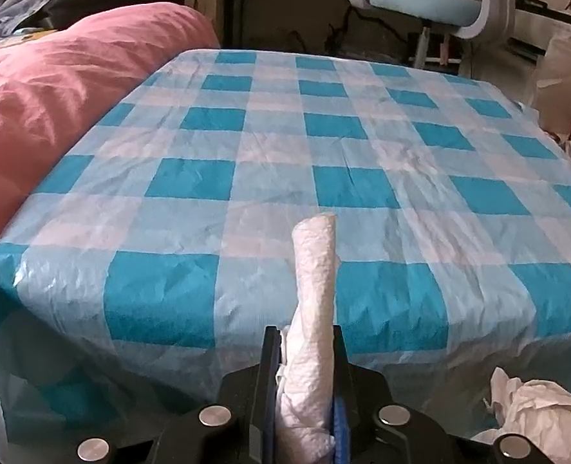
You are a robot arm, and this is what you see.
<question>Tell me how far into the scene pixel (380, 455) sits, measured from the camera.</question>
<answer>Roughly 0.068 meters.</answer>
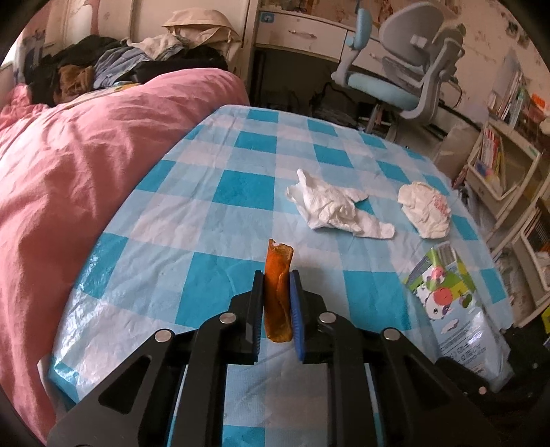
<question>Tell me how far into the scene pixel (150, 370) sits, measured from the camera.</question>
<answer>Roughly 0.046 meters.</answer>
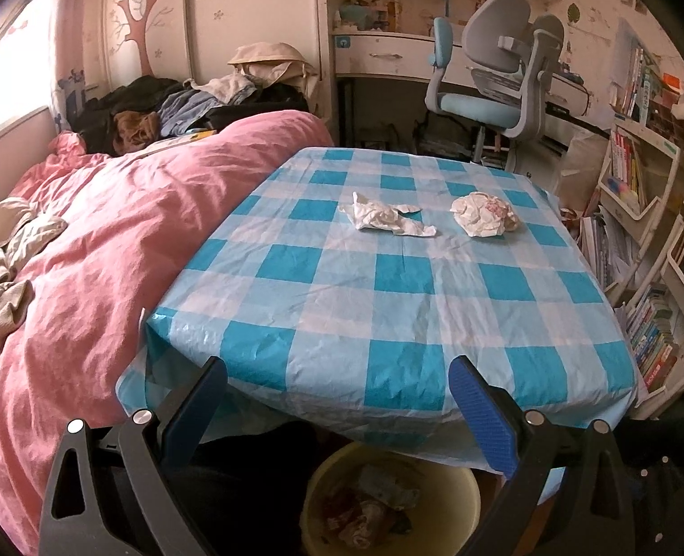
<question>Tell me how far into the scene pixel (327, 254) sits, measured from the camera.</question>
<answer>Roughly 0.279 meters.</answer>
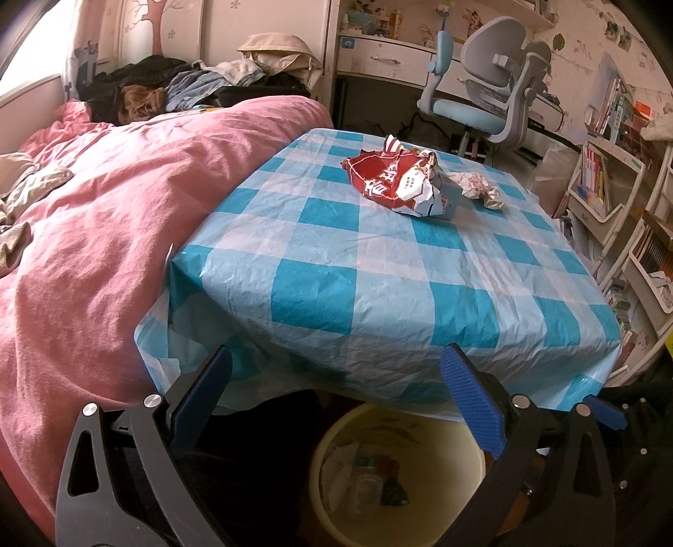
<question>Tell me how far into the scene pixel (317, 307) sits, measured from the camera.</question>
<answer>Roughly 0.168 meters.</answer>
